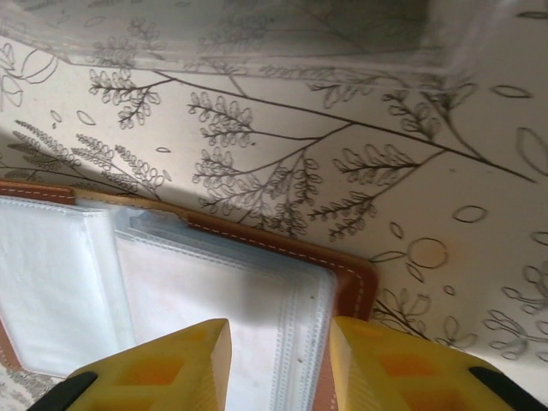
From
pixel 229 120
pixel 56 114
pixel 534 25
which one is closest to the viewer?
pixel 534 25

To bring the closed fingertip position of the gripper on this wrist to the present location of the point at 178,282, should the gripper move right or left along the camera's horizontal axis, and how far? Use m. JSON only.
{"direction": "left", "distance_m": 0.031}

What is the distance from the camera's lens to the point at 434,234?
79 mm

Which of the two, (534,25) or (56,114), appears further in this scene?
(56,114)

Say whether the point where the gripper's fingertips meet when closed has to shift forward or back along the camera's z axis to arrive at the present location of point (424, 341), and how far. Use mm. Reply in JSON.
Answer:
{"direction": "back", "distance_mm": 20}

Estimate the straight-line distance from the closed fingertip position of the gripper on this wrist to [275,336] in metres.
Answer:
0.010

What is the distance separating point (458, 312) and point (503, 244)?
2.3 centimetres

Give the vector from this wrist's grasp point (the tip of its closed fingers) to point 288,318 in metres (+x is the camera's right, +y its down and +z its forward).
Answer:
(0.002, -0.003, 0.005)

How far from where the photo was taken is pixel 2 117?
119 mm

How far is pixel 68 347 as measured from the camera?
0.138 meters

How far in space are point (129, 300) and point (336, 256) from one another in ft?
0.242

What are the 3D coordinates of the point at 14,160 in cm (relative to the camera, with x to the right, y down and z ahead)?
(-10.0, -1.7, 12.7)

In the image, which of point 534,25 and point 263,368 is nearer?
point 534,25

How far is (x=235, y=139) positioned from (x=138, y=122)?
32 mm

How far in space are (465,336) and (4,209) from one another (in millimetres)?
152

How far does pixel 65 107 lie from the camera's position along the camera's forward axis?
106 millimetres

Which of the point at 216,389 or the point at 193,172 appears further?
the point at 193,172

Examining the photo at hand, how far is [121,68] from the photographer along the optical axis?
92 millimetres

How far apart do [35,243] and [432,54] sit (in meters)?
0.135

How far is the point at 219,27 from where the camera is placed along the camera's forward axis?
0.077m

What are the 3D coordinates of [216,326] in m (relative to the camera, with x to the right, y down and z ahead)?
(-0.015, 0.031, 0.084)

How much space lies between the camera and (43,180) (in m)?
0.126

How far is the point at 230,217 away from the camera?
3.93 inches

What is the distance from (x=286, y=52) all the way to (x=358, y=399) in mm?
74

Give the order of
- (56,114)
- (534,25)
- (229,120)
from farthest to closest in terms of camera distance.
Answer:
(56,114), (229,120), (534,25)

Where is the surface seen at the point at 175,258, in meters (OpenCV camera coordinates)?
(-0.030, 0.016, 0.099)

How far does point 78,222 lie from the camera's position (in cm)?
10.9
